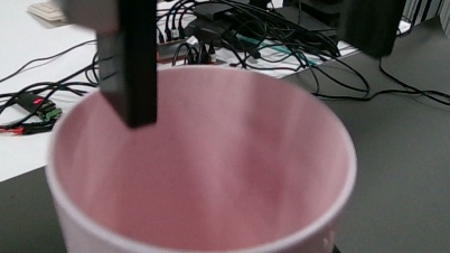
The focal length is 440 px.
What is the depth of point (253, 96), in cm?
12.6
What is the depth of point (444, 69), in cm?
95.5
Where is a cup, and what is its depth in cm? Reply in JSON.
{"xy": [199, 215], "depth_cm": 15.6}
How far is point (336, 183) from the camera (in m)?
0.107
